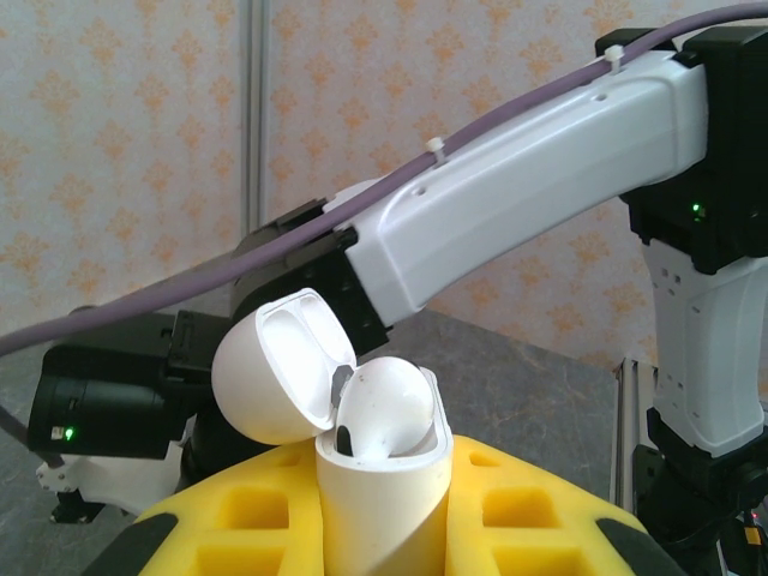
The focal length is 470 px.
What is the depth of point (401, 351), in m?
0.683
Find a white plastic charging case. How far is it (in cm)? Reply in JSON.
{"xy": [279, 360], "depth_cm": 6.9}
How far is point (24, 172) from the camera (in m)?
0.570
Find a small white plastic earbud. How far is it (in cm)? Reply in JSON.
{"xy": [385, 414], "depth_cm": 6.9}
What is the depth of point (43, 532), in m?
0.380
